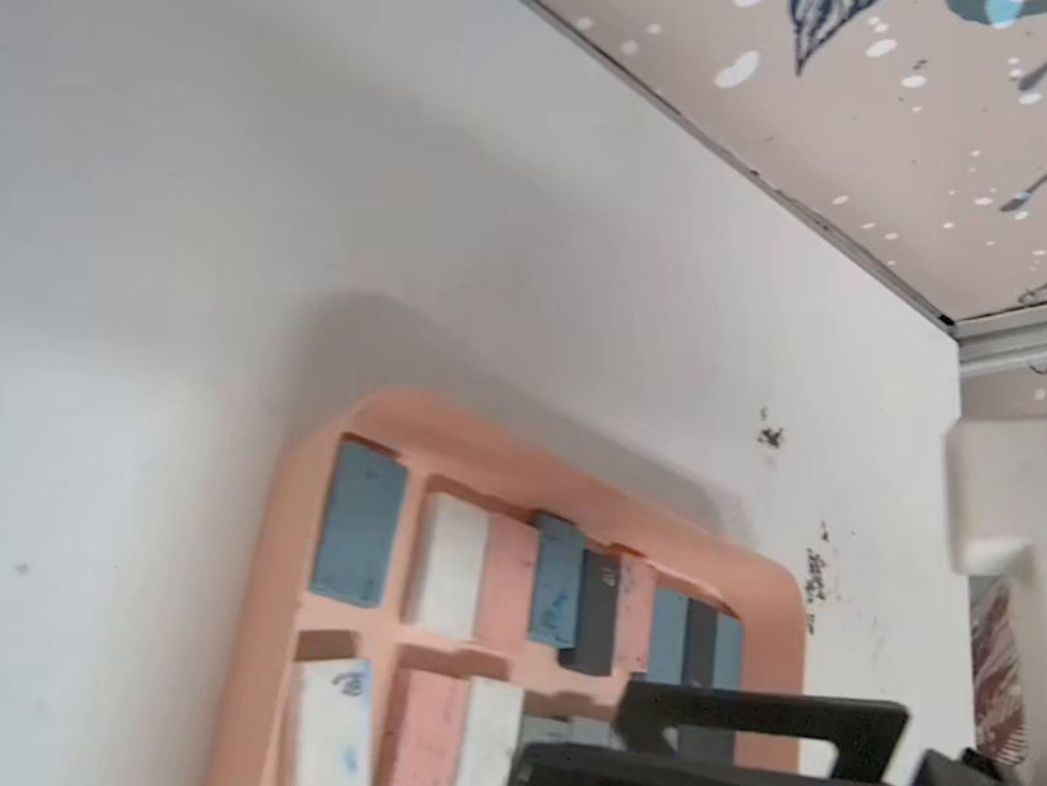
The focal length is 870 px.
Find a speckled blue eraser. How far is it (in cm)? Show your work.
Pixel: (366, 491)
Opposite edges: (344, 602), (375, 450)
Size in the image = sqrt((375 - 344)^2 + (602 - 450)^2) = 155 px
Actual size ≈ 4.5 cm
Depth = focal length * actual size / size in the image = 870 * 4.5 / 155 = 25.3 cm
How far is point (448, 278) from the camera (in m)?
0.32
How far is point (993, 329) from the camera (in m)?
0.81
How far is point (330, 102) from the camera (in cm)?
29.0
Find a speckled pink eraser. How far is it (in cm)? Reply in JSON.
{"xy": [418, 769], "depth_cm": 28.0}
